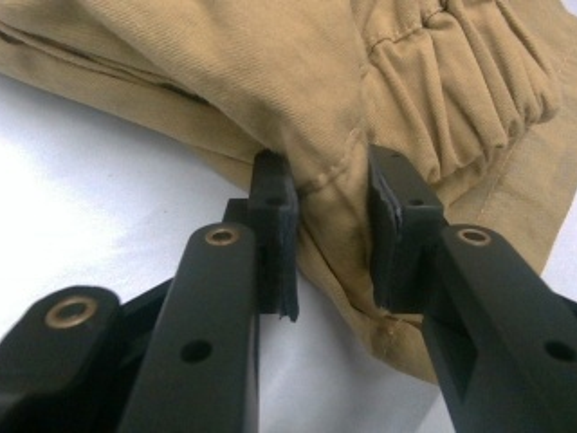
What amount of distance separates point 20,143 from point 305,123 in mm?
80

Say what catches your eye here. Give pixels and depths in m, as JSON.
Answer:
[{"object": "elastic waistband", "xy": [469, 82], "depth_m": 0.096}]

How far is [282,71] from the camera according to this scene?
3.15 inches

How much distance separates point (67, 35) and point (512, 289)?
106 millimetres

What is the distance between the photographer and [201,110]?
9.7 centimetres

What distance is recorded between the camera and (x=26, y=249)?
0.326 ft

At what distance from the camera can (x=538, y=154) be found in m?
0.111

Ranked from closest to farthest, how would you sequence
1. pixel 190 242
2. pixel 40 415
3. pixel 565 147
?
pixel 40 415 → pixel 190 242 → pixel 565 147

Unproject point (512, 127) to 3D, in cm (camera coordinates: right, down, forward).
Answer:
(6.0, -2.4, 10.2)

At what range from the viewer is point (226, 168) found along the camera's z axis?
0.105 metres

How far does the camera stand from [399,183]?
0.079 meters

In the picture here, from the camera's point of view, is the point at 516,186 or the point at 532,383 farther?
the point at 516,186

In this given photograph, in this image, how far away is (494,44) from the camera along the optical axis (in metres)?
0.101

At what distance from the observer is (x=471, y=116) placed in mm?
96

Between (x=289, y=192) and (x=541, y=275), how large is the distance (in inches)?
3.35

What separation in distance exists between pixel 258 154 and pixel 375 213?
3.2 cm

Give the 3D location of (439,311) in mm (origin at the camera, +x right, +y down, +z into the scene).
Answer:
(29, 18, 75)

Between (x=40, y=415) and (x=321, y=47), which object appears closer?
(x=40, y=415)
